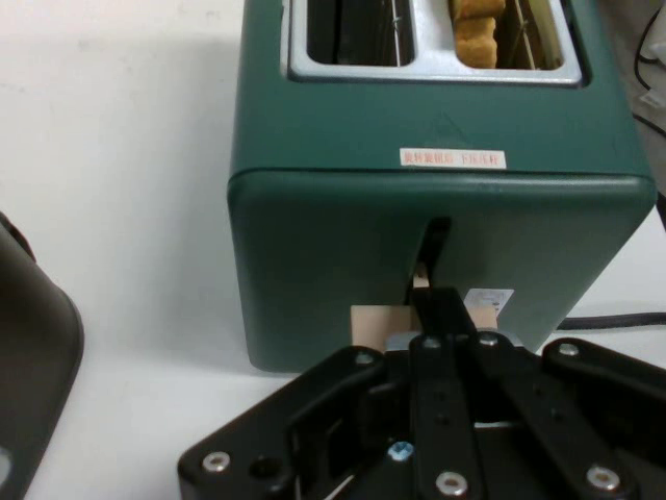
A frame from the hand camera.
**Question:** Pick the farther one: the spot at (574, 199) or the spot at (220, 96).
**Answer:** the spot at (220, 96)

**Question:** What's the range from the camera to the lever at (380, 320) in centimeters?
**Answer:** 20.6 centimetres

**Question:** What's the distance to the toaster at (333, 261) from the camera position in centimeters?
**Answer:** 20.4 centimetres

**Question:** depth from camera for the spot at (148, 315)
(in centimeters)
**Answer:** 32.1 centimetres

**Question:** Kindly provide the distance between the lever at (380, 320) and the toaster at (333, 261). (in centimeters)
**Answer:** 2.5 centimetres

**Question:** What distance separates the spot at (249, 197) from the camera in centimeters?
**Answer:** 17.7 centimetres

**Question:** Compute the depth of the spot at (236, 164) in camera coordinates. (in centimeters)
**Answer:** 18.0 centimetres

